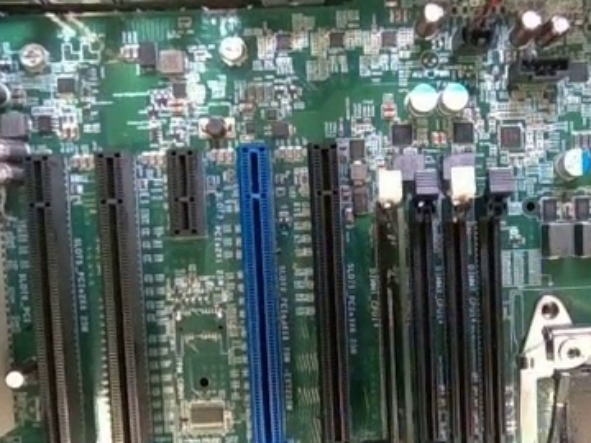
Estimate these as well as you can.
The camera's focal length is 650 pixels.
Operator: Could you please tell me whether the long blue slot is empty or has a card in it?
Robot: The blue slot is empty.
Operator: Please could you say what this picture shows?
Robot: The picture shows a close view of a computer motherboard with expansion slots, memory slots and many small electronic components.
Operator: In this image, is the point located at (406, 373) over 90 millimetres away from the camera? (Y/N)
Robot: Y
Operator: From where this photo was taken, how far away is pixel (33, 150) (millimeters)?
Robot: The distance from the camera to pixel (33, 150) is 204 millimetres.
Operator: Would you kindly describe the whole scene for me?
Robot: A green circuit board fills the view, with a row of long slots running up and down it, mostly black with one blue. On the right are narrower slots with white and dark clips at their ends, and part of a silver metal bracket shows at the lower right. Small electronic components, including round capacitors, are spread across the upper part of the board.
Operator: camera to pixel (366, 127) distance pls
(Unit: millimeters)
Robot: The depth of pixel (366, 127) is 199 millimetres.
